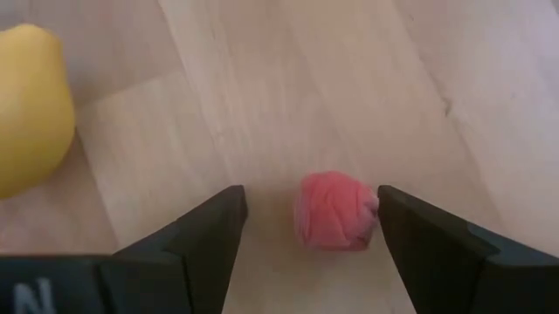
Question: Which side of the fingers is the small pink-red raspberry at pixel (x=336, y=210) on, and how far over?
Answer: Right 1 cm.

